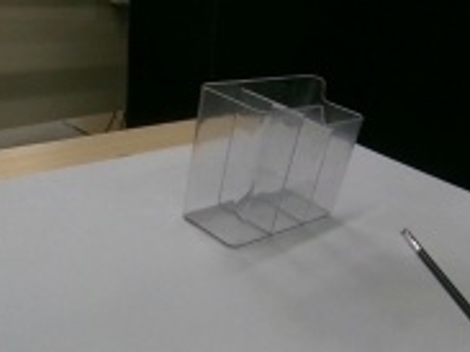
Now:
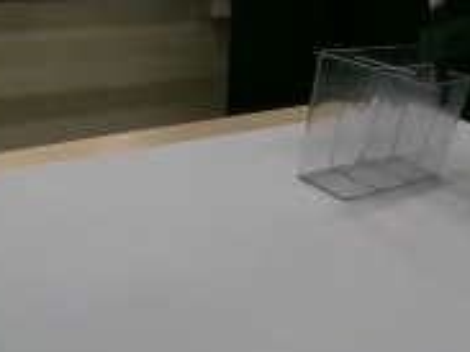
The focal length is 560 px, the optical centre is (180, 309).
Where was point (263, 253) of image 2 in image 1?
[135, 323]
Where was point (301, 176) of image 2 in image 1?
[186, 215]
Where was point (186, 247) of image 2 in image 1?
[44, 319]
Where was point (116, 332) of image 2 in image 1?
out of view
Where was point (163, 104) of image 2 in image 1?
[60, 93]
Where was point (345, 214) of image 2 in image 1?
[231, 266]
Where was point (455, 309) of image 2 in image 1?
out of view
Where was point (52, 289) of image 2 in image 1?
out of view
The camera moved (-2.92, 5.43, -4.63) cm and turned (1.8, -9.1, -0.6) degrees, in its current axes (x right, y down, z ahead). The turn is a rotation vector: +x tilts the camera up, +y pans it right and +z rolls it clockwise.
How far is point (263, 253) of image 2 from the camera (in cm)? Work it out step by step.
In image 1: (135, 323)
Lens distortion: small
Corrected for the turn = (135, 323) rotated by (-1.8, 9.1, 0.6) degrees = (224, 341)
Disparity in y = 341 - 253 = 88 px
Pixels from centre = 341 - 309 = 32 px
Depth = (focal length * move down - pixels from centre * move ahead) / disparity = (560 * 5.43 - 32 * (-4.63)) / 88 = (3040.8 - (-148.16)) / 88 = 3188.96 / 88 = 36.2 cm
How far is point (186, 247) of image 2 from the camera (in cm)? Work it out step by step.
In image 1: (44, 319)
Lens distortion: small
Corrected for the turn = (44, 319) rotated by (-1.8, 9.1, 0.6) degrees = (135, 335)
Disparity in y = 335 - 247 = 88 px
Pixels from centre = 335 - 309 = 26 px
Depth = (focal length * move down - pixels from centre * move ahead) / disparity = (560 * 5.43 - 26 * (-4.63)) / 88 = (3040.8 - (-120.38)) / 88 = 3161.18 / 88 = 35.9 cm
